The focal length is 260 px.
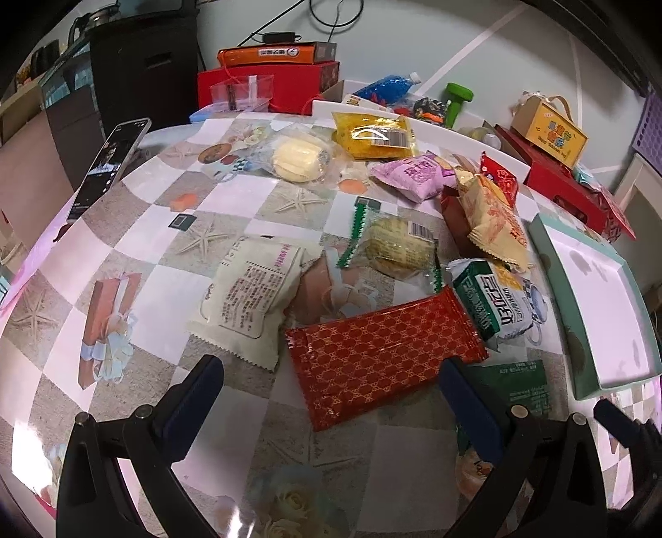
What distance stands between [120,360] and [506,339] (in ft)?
0.93

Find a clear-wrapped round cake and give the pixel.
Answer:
(396, 248)

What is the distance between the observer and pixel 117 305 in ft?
0.48

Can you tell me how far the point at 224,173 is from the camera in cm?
24.6

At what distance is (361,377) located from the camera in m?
0.13

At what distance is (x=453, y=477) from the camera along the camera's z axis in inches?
4.12

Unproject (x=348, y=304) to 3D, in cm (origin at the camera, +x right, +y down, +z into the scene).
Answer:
(1.2, 1.3, 16.7)

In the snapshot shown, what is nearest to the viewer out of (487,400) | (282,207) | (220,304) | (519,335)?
(487,400)

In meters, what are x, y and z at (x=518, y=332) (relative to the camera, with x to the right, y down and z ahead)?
(0.138, 0.035, 0.146)

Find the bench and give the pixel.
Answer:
(626,200)

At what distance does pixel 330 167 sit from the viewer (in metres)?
0.22

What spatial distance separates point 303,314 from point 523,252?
171 mm

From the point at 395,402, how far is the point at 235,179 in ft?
0.82

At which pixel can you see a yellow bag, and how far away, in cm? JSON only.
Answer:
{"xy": [372, 132], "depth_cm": 24.5}

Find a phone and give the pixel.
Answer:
(110, 165)

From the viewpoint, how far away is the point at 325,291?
171 mm

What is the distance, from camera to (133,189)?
7.87 inches

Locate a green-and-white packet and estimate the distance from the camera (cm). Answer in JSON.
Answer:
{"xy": [492, 301], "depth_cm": 14.8}

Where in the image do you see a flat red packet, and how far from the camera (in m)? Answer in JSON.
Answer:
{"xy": [384, 355], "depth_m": 0.141}

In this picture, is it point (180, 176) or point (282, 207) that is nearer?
point (282, 207)

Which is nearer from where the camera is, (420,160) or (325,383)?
(325,383)

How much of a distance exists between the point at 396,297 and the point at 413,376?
0.06 metres

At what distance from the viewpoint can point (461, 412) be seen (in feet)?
0.27
